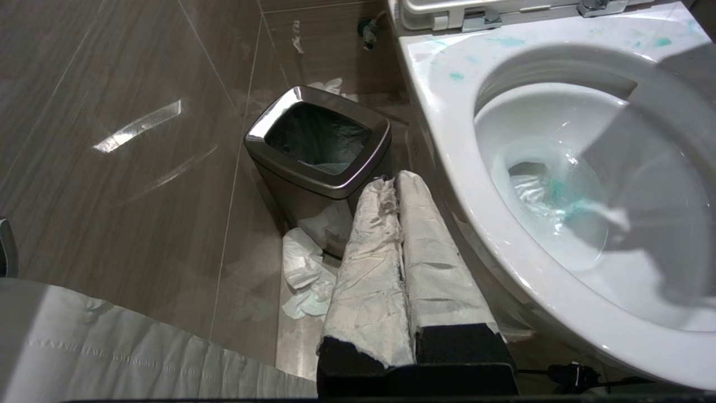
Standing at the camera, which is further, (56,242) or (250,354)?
(250,354)

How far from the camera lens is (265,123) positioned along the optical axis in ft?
2.10

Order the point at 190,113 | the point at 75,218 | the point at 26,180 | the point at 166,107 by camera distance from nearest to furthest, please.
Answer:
the point at 26,180 < the point at 75,218 < the point at 166,107 < the point at 190,113

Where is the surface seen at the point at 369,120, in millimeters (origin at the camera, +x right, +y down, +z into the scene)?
(17, -146, 637)

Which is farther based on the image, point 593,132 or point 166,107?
point 593,132

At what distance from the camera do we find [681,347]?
30.0 centimetres

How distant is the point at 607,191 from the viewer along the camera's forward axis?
21.46 inches

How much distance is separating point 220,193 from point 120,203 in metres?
0.22

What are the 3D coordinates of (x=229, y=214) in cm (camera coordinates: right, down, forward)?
(-21.0, 1.6, 58.9)

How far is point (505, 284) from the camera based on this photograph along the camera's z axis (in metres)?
0.36

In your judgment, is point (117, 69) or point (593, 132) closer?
point (117, 69)

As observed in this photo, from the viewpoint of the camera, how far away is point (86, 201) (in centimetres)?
30.5

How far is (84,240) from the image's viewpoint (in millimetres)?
299

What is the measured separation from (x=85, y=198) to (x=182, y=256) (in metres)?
0.16

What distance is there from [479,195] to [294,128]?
1.376 ft

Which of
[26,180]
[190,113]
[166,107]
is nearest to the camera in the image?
[26,180]

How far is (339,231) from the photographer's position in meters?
0.71

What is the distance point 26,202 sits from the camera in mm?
253

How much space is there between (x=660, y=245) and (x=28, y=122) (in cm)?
66.2

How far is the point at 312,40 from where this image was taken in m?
0.96

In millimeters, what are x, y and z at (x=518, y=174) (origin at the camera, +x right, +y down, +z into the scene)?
(278, -53, 640)

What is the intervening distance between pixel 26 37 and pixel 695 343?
0.57 meters

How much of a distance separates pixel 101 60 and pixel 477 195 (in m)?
0.39
